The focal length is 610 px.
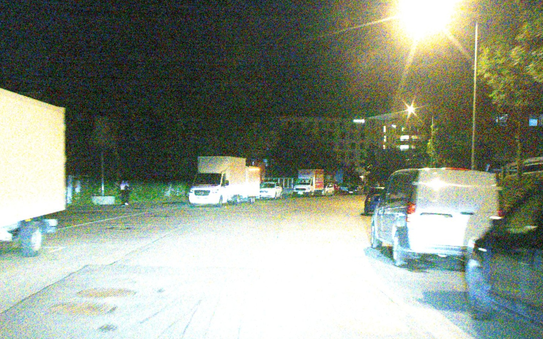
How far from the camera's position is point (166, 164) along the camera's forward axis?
4599cm

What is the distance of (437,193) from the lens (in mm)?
11595

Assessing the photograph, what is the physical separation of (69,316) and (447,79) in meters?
33.5

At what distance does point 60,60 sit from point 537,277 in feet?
115

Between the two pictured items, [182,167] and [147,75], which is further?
[182,167]

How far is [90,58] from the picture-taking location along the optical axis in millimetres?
37985

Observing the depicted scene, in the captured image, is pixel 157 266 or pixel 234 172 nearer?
pixel 157 266

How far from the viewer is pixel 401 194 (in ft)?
42.2

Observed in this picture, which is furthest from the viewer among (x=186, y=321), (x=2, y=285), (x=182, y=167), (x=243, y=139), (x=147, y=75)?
(x=243, y=139)

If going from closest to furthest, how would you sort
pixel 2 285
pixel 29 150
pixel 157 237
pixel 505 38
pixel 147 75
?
pixel 2 285 < pixel 29 150 < pixel 157 237 < pixel 505 38 < pixel 147 75

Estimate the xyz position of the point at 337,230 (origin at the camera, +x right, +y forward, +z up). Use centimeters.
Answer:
(241, 2244, -214)

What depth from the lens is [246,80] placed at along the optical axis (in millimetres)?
53902

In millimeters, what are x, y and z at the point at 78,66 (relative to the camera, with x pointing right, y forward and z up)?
(-11328, 35614, 5800)

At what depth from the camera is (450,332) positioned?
22.6ft

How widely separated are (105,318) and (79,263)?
17.0 ft

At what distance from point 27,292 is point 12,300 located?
60 cm

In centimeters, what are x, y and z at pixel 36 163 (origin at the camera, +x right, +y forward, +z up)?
(-465, 1193, 11)

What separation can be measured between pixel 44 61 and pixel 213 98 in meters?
15.5

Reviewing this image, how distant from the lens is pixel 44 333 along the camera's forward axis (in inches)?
248

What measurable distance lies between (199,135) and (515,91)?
25.4 metres

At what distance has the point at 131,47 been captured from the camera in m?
36.7

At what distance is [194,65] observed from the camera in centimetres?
4324

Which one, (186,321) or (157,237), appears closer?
(186,321)
